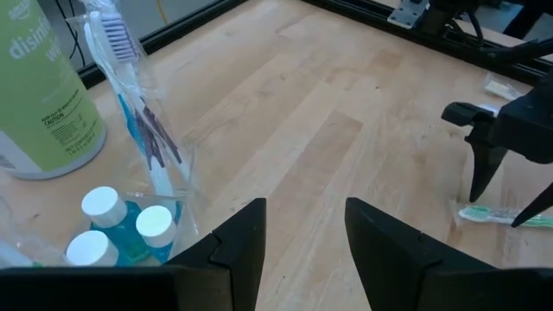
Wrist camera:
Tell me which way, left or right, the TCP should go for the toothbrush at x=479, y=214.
right

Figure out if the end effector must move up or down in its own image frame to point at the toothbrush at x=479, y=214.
down

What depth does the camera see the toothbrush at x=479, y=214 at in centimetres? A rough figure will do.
31

